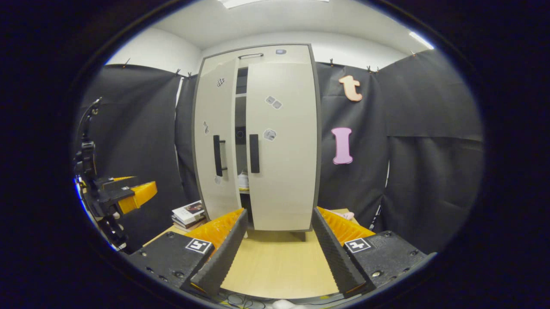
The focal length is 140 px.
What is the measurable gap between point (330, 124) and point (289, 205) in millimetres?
779

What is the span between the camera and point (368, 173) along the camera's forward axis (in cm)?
93.8

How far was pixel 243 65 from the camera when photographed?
1.522 feet

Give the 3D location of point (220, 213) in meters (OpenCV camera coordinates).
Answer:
(-0.242, 0.294, 0.521)

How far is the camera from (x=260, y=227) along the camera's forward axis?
0.523 m

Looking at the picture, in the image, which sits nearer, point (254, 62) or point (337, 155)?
point (254, 62)

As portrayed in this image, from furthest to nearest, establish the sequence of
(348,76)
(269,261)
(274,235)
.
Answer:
(348,76), (274,235), (269,261)

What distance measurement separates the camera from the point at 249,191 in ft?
1.612

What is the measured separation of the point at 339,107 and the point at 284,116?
2.417 feet

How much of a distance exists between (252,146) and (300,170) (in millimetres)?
196

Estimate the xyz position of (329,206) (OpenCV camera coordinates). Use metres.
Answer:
(0.460, 0.498, 1.030)

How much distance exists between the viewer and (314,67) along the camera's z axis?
1.424 feet

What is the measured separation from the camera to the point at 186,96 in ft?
3.238

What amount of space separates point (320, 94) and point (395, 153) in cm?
80.2

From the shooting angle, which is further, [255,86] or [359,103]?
[359,103]

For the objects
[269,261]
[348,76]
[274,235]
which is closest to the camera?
[269,261]

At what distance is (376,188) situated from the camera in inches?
36.59

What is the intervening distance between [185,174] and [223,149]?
911 millimetres

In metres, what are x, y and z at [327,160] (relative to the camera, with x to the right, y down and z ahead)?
(0.404, 0.050, 1.007)

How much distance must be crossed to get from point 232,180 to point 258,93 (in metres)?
0.362

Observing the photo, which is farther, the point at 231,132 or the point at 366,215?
the point at 366,215

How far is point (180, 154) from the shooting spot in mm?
1051

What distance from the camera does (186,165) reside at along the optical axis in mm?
1064
